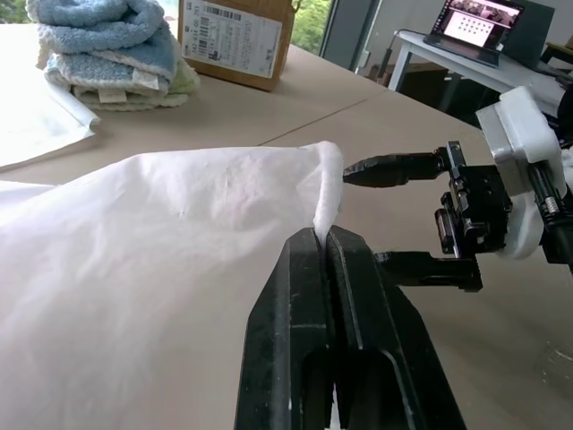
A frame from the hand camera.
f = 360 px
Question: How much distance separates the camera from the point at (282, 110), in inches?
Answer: 17.3 in, roughly.

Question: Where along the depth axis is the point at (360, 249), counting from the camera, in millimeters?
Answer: Looks like 77 mm.

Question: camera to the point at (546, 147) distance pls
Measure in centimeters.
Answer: The point at (546, 147) sits about 14.5 cm away.

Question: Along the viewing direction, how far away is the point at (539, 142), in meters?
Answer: 0.145 m.

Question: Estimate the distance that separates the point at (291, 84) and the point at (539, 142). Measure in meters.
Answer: I'd say 0.411 m.

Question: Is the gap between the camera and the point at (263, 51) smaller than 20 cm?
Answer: no

